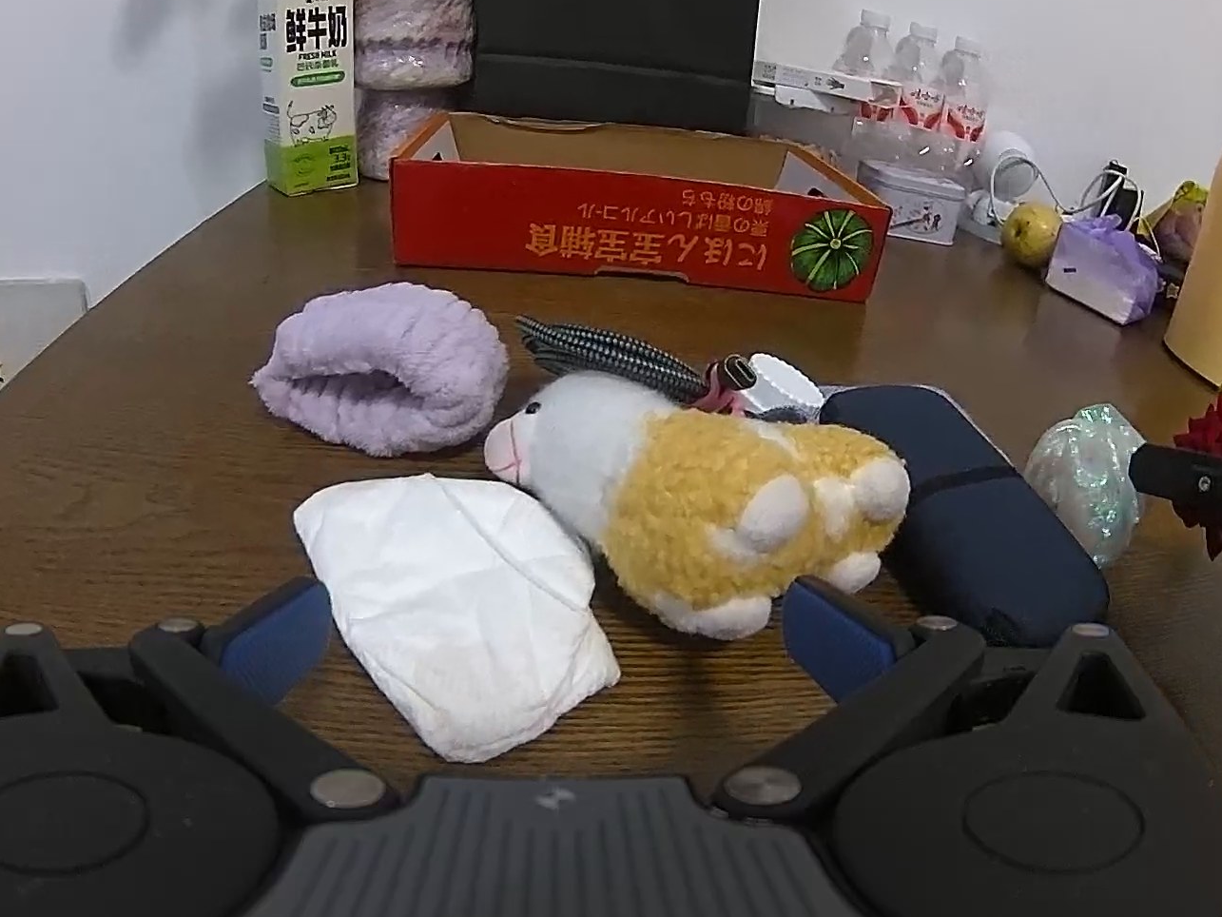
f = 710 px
Compared to the box at [484, 191], is the plush toy more to the left or to the right in this photo?
right

Would the plush toy turn out too wide for fingers spreading to 100 millimeters? (Y/N)
N

In the displayed image, does the white tissue wad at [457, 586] lie down or up relative to the box at [484, 191]?
down

Which way across the photo must the white tissue wad be dragged so that it reaches the plush toy? Answer right or left.
right

Using the box at [484, 191] as the baseline, is the plush toy closer to the camera or farther from it?
closer

Quick one: is the white tissue wad closer to the lens than the box at [484, 191], or farther?
closer

